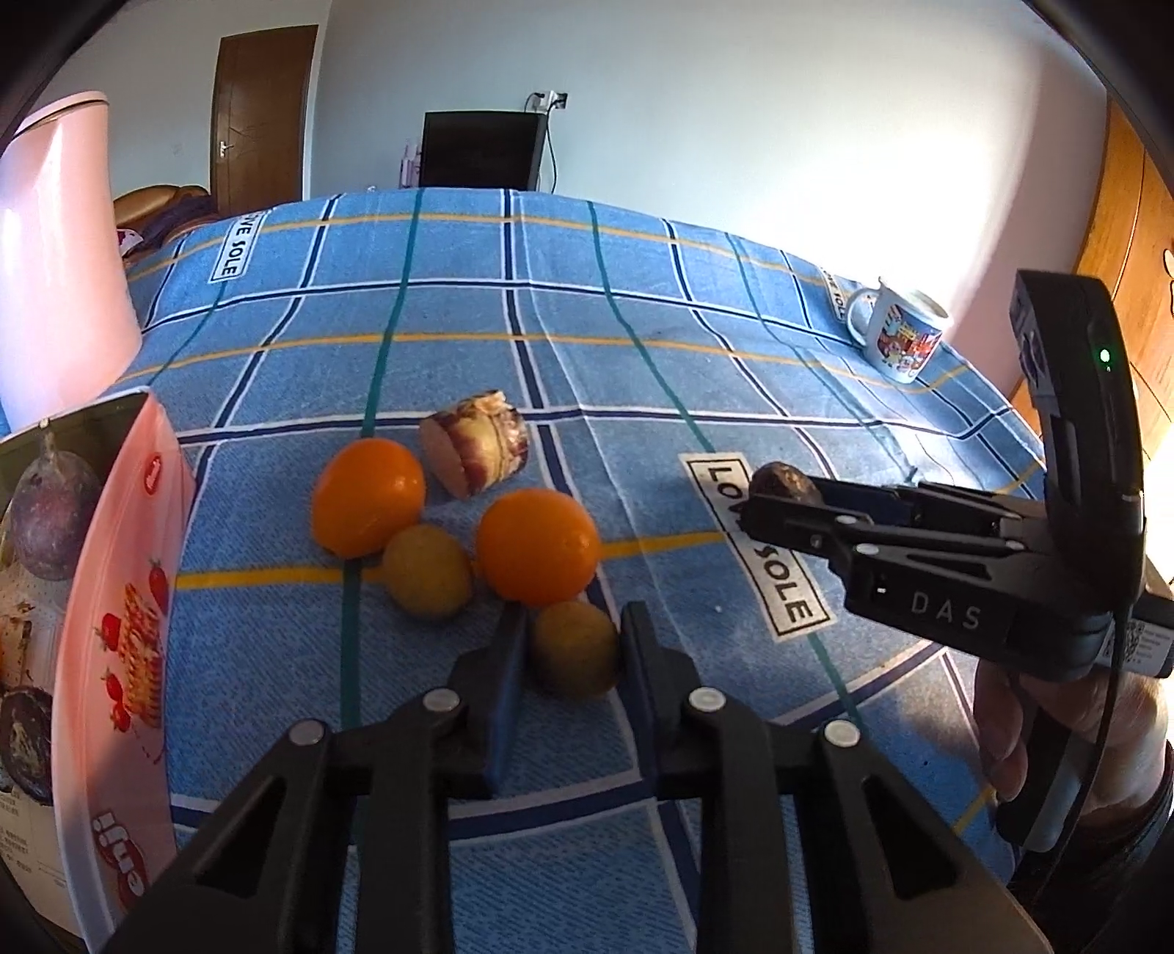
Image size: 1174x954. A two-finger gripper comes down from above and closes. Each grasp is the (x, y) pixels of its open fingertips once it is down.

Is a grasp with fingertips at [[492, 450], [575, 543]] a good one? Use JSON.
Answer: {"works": false, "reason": "finger_hits_object"}

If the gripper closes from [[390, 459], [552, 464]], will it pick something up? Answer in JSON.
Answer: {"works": true}

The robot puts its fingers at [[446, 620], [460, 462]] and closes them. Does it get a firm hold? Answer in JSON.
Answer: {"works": false, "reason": "slips"}

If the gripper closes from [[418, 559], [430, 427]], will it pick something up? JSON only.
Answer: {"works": false, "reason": "finger_hits_object"}

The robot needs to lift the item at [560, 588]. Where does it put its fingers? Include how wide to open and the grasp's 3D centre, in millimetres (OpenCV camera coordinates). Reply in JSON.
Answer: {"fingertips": [[384, 513], [624, 639]], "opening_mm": 86, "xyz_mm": [-24, 22, 131]}

